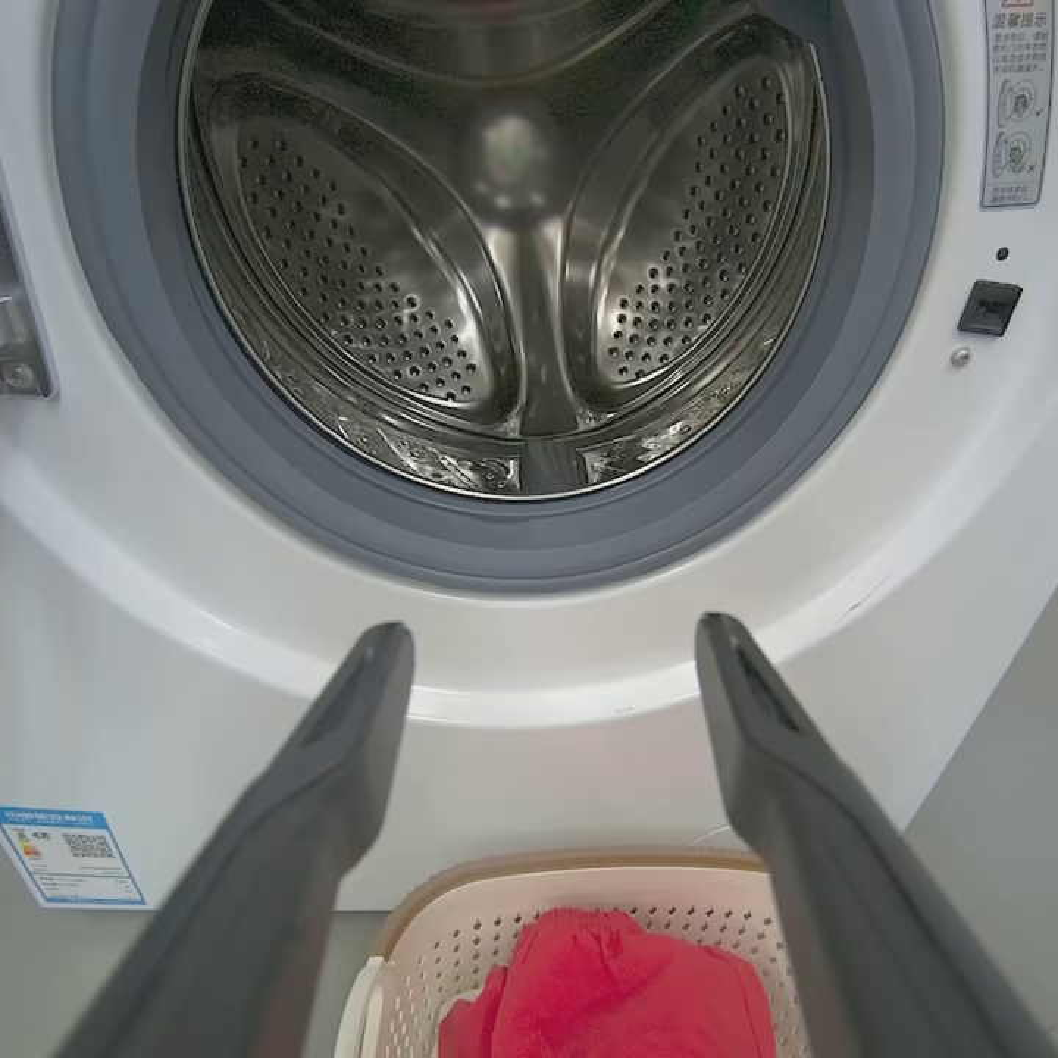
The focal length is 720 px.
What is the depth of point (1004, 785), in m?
0.642
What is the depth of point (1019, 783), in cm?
64.3
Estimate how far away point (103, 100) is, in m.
0.221
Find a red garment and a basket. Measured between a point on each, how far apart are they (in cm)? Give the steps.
Red garment: pixel (612, 989), depth ≈ 35.3 cm
Basket: pixel (689, 891), depth ≈ 42.0 cm
Gap in the image plane ≈ 5.2 cm
Depth gap = 42.0 − 35.3 = 6.7 cm
Distance = √(gap in the image plane² + depth gap²) = √(5.2² + 6.7²) = 8.5 cm
